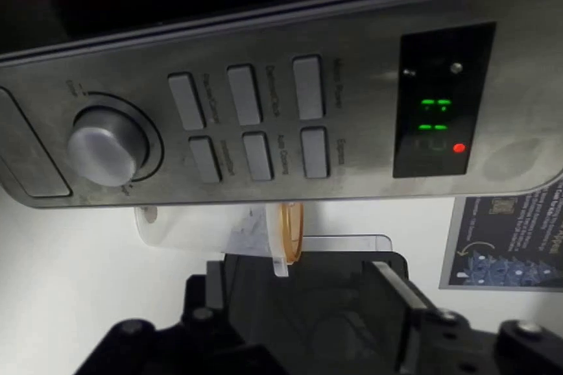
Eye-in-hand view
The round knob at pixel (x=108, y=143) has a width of 3 centimetres.
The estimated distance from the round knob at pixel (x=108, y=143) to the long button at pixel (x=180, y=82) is 4 centimetres.
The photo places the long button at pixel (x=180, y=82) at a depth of 16 centimetres.
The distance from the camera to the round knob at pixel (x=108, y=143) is 17 centimetres.
